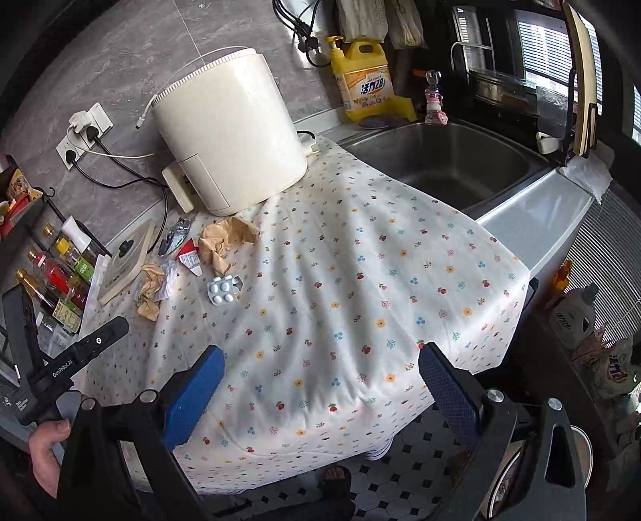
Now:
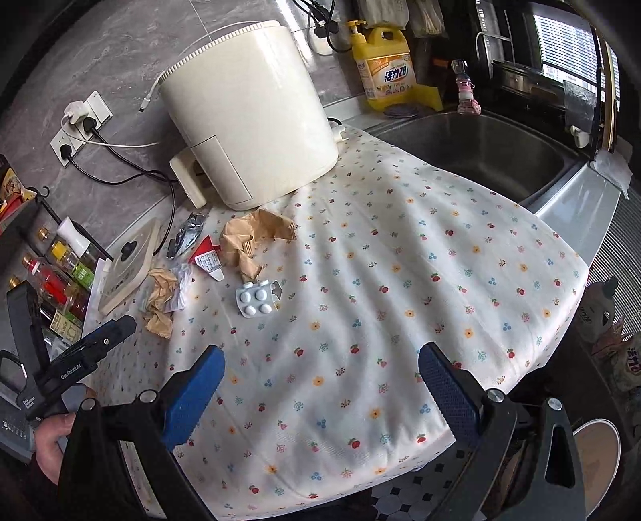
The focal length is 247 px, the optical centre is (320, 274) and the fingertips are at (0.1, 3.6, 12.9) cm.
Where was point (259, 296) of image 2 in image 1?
[223, 288]
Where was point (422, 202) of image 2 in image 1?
[365, 211]
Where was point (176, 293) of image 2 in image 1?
[164, 285]
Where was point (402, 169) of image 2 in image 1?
[357, 180]
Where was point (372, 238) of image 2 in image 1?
[319, 242]
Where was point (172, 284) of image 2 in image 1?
[161, 278]
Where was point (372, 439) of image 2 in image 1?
[293, 403]
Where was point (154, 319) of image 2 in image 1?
[144, 305]
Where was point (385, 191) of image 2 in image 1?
[336, 202]
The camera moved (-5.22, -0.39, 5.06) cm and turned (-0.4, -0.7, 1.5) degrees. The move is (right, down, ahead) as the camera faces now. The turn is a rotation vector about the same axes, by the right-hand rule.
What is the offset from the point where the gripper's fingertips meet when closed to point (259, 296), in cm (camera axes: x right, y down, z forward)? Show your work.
In image 1: (223, 288)
Lens distortion: too large to triangulate
Depth by eye ≈ 22.2 cm
Right of the camera = (x − centre x) × depth / focal length = (259 − 320) × 22.2 / 247 = -5.5 cm
Down from the camera = (y − centre y) × depth / focal length = (296 − 274) × 22.2 / 247 = 2.0 cm
From the fingertips = (right, down, depth) − fingertips = (-5.5, 2.0, 22.2) − (0.1, 3.6, 12.9) = (-5.6, -1.6, 9.3) cm
Between the fingers? no
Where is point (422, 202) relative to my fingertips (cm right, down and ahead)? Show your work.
In image 1: (365, 211)
Lens distortion: too large to triangulate
Depth by eye ≈ 23.6 cm
Right of the camera ≈ 10.7 cm
Down from the camera ≈ -7.6 cm
From the fingertips = (right, down, depth) − fingertips = (10.7, -7.6, 23.6) − (0.1, 3.6, 12.9) = (10.6, -11.2, 10.7) cm
Between the fingers? no
